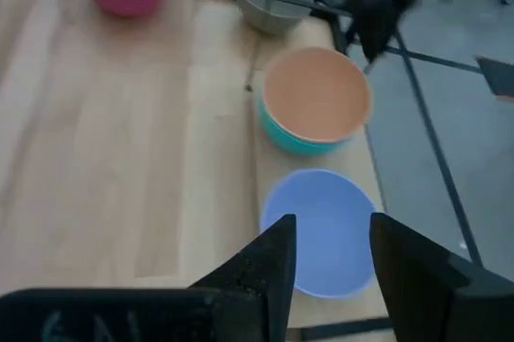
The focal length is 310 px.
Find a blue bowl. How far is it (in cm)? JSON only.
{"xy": [316, 195], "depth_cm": 39.5}
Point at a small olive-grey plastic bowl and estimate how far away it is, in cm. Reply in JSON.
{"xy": [278, 20], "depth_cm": 56.0}
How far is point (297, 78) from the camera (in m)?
0.452
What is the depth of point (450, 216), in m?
1.673
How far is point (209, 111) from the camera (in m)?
0.502
